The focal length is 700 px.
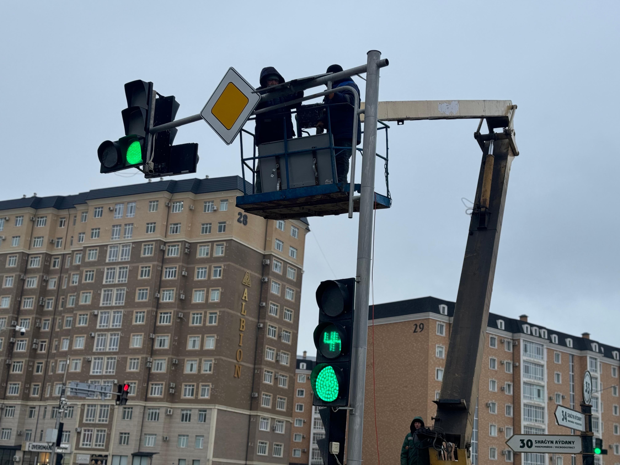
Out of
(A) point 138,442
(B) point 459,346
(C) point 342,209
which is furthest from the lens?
(A) point 138,442

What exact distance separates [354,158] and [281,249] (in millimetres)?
66983

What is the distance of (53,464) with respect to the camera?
47594 mm

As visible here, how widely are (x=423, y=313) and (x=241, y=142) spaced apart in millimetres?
69485

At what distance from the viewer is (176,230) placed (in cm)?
7206

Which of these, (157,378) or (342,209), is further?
(157,378)

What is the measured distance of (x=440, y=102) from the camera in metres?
13.6

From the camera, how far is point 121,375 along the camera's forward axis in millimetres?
68438

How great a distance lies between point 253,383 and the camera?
69.6 metres

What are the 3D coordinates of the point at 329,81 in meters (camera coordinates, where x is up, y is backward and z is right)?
(1.78, -8.25, 0.23)

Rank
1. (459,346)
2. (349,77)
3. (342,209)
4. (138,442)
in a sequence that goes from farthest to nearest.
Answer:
(138,442) → (459,346) → (342,209) → (349,77)

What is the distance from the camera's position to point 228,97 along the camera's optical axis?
26.3 ft

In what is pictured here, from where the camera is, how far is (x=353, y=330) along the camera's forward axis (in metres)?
6.92

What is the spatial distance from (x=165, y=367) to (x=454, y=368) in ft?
191

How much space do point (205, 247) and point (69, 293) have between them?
18232 mm

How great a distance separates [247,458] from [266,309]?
14507 mm

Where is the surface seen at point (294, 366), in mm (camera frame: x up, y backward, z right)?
(-14374, -75000, -1685)

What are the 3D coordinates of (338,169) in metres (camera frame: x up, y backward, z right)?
(0.90, -10.02, 0.41)

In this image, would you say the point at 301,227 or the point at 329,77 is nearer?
the point at 329,77

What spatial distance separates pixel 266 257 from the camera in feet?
240

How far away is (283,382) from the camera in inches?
2867

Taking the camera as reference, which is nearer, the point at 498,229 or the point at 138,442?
the point at 498,229

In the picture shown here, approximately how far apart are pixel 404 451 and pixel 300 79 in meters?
5.48
